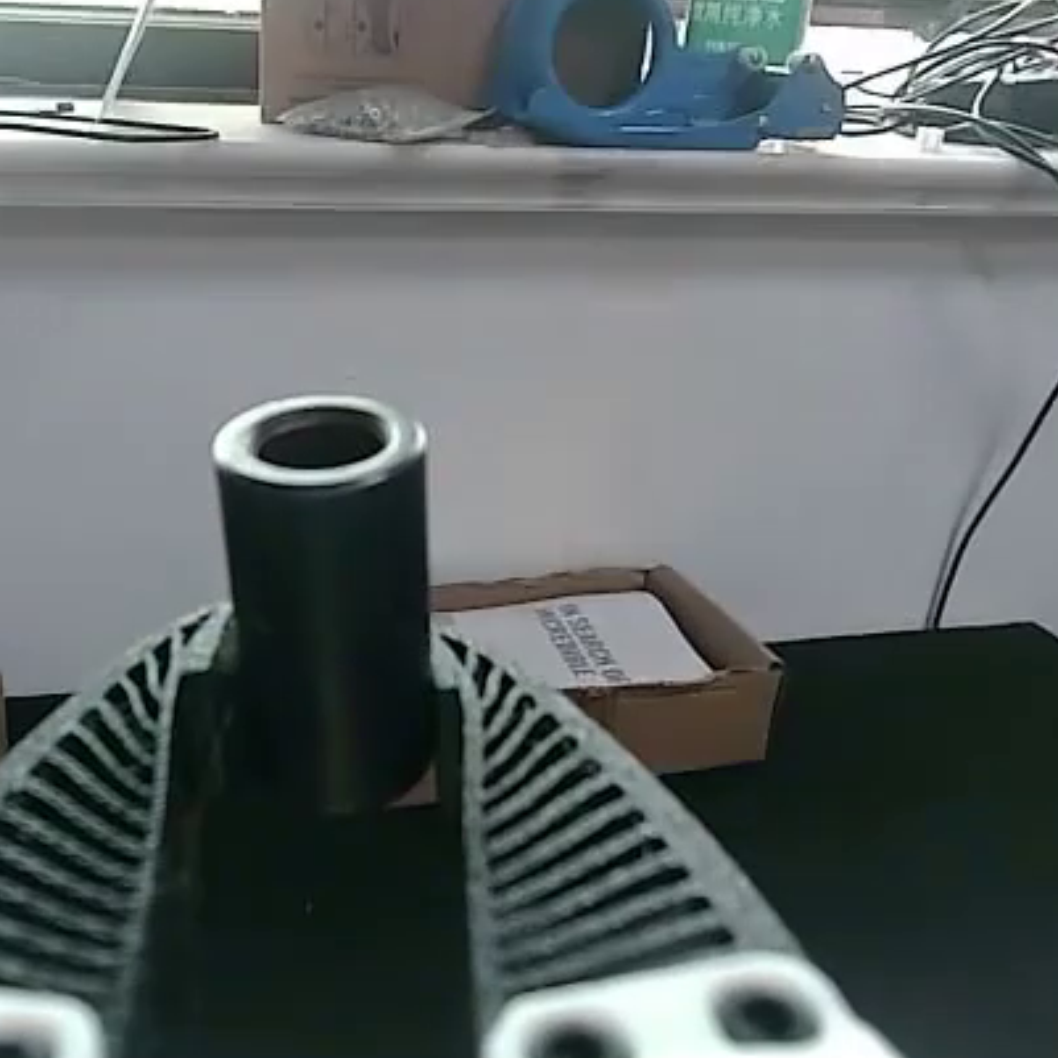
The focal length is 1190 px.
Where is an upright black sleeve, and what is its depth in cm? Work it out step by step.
Pixel: (317, 531)
Opposite edges: (317, 396), (328, 810)
Apparent size = sqrt((328 - 317)**2 + (810 - 396)**2) = 414 px
Real size ~ 4.3 cm
Distance from the camera = focal length * real size / apparent size = 1190 * 4.3 / 414 = 12.4 cm
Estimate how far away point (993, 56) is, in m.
0.638
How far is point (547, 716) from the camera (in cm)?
11.4
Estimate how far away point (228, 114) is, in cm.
55.8
